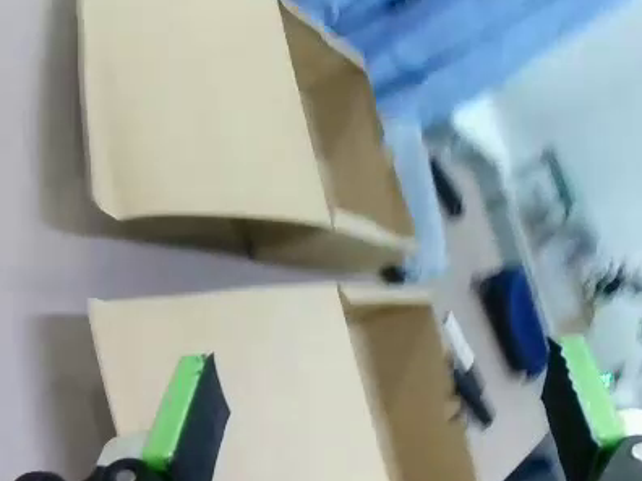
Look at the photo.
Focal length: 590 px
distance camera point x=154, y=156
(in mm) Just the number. 374
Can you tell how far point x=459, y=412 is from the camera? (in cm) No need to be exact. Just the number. 57
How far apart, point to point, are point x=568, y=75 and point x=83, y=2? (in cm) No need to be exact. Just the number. 330
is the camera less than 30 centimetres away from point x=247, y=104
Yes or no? no
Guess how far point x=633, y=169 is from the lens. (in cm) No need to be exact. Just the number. 310
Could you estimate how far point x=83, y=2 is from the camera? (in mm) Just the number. 381
